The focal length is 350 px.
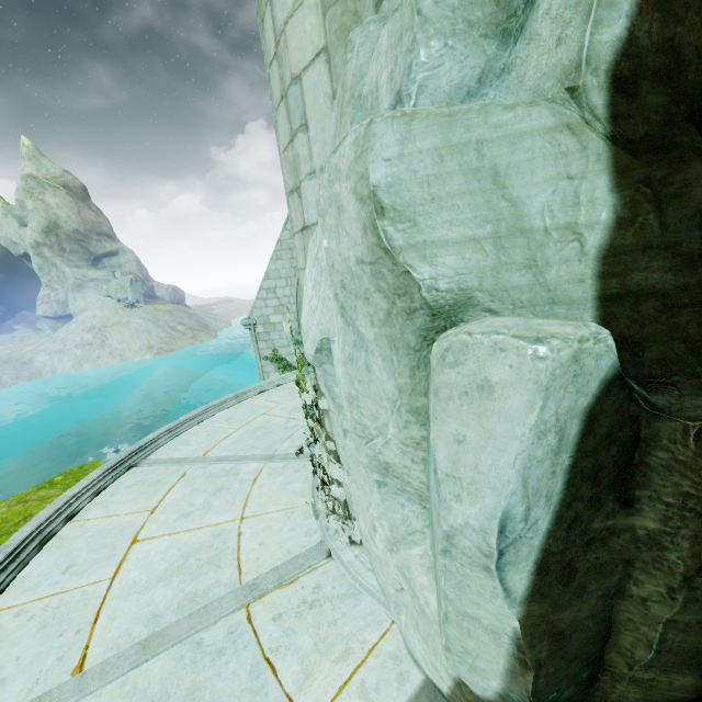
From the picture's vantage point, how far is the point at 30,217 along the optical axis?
169 ft

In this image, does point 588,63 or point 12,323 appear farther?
point 12,323

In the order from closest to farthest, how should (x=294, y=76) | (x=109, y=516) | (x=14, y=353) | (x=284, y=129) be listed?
(x=294, y=76) → (x=284, y=129) → (x=109, y=516) → (x=14, y=353)

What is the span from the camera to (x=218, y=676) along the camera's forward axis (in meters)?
2.96

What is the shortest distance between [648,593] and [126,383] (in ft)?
161

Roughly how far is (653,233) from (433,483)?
1.18 metres

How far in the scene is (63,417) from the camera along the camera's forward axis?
1373 inches

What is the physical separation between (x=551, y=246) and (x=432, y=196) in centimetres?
48

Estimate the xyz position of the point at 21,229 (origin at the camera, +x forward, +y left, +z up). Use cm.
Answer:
(5209, 4892, 1799)

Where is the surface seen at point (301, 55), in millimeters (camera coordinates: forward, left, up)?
(2770, 394, 2332)

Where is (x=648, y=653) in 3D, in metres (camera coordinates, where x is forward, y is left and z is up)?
(1.33, -1.13, -1.15)

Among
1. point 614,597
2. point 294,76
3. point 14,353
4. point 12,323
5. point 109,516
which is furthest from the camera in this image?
point 12,323

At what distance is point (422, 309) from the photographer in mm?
1448

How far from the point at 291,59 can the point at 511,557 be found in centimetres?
367

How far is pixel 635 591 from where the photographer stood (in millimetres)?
1304

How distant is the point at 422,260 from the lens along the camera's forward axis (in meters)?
1.40

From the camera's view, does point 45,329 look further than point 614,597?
Yes

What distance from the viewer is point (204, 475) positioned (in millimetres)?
6086

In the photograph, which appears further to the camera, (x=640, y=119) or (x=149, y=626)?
(x=149, y=626)

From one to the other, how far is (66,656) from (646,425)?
496cm

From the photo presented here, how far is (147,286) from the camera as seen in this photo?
2312 inches

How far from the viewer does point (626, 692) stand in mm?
1461

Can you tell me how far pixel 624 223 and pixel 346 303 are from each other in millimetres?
1223
